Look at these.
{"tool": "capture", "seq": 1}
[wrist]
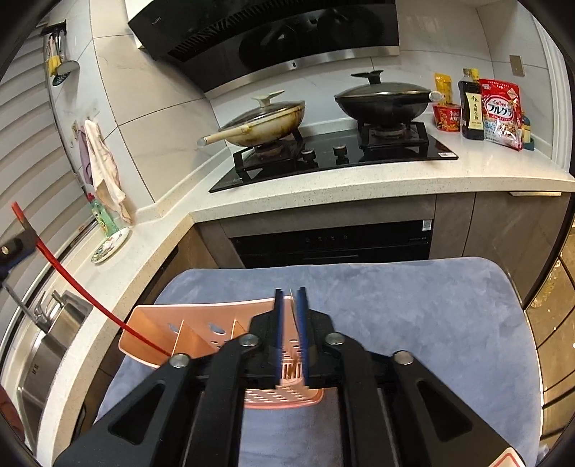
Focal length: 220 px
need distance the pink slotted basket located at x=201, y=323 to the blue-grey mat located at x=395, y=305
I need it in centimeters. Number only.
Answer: 25
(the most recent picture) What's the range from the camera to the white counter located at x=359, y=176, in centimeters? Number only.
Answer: 49
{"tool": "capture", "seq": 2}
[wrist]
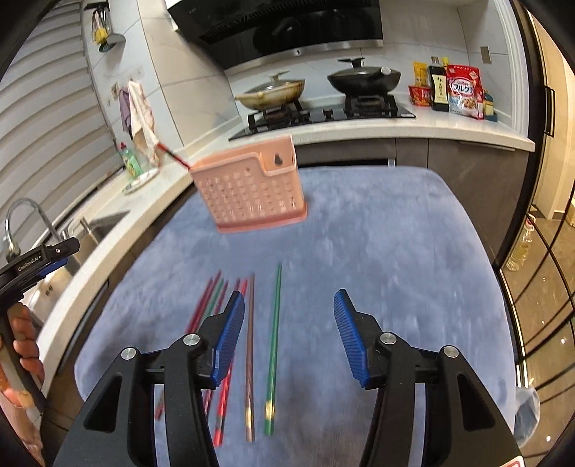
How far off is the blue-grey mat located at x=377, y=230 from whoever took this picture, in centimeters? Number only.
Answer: 34
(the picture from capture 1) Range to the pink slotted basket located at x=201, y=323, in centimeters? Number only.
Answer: 20
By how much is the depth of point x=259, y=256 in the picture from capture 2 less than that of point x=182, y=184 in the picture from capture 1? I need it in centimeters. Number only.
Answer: 39
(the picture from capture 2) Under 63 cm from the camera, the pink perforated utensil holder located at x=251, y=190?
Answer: yes
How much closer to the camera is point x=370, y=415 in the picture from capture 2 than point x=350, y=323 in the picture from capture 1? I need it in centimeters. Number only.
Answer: 13
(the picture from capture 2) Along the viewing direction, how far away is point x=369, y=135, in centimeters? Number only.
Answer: 63
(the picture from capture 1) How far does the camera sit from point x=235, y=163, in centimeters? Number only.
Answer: 75
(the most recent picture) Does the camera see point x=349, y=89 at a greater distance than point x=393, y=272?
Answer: yes
